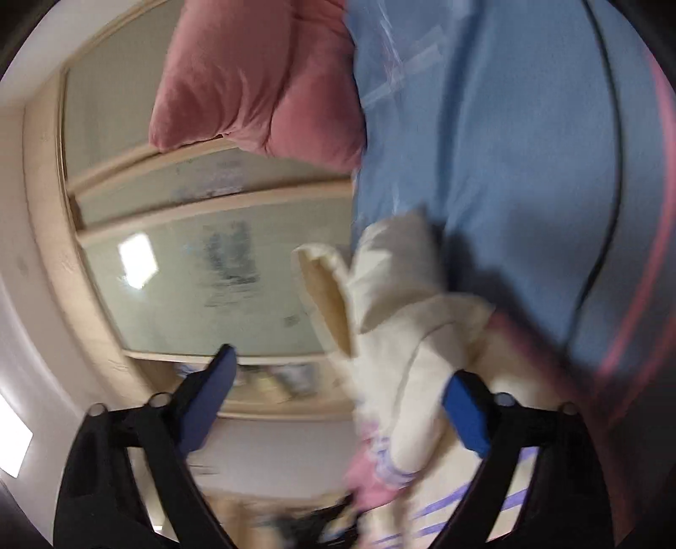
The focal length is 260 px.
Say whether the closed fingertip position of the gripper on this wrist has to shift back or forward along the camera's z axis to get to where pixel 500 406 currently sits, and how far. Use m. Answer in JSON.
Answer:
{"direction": "back", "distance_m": 0.065}

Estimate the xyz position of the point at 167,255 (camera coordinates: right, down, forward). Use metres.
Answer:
(-0.730, -0.090, 0.969)

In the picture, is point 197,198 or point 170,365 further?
point 170,365

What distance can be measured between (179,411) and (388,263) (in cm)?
15.5

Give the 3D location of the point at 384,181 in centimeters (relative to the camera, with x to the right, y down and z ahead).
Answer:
(8.1, -15.3, 40.1)

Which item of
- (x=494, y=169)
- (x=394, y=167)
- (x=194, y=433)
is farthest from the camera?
(x=394, y=167)

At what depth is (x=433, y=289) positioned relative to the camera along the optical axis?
0.166 m

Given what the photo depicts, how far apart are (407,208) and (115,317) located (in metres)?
1.642

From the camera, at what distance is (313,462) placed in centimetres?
186.2

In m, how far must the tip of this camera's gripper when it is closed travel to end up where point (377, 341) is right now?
0.031

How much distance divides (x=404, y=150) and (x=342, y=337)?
1.182ft

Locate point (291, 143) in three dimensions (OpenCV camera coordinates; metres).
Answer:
(-0.094, -0.287, 0.510)

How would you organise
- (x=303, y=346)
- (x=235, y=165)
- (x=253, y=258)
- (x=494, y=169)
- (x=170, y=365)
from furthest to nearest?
(x=170, y=365), (x=303, y=346), (x=253, y=258), (x=235, y=165), (x=494, y=169)

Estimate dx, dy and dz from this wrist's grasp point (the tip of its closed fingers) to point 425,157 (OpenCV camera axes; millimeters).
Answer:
(79, -142, 75)

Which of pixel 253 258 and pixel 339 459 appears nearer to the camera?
pixel 253 258

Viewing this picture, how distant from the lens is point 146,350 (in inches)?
48.16

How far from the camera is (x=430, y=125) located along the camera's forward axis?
17.5 cm

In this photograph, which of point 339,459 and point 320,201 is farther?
point 339,459

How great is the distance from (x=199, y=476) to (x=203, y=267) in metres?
2.142

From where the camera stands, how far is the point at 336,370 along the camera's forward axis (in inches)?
53.63

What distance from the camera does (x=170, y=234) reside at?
92.4 centimetres

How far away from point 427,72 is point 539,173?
14.1cm

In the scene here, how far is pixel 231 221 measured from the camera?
0.920m

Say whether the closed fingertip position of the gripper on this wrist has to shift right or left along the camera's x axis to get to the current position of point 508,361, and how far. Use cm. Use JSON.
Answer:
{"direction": "right", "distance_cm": 8.0}

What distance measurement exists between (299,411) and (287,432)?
3.324ft

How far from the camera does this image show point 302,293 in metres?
1.074

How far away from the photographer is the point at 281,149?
551 mm
